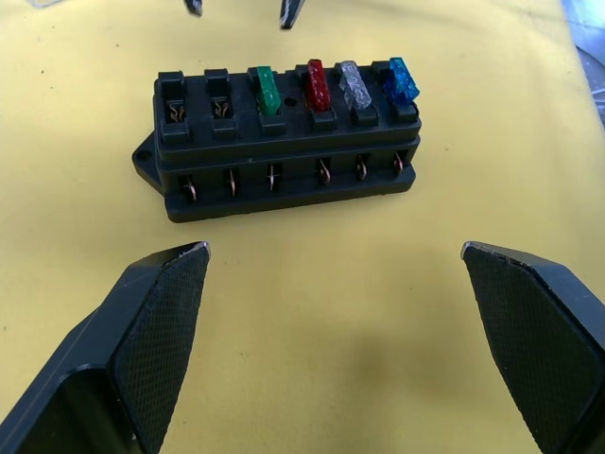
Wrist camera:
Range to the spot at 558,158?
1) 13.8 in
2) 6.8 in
2

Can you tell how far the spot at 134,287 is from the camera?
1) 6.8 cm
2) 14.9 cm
1

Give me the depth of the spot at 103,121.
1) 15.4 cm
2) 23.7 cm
1

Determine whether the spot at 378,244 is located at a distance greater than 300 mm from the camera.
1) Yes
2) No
2

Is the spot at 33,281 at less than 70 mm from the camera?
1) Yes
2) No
2

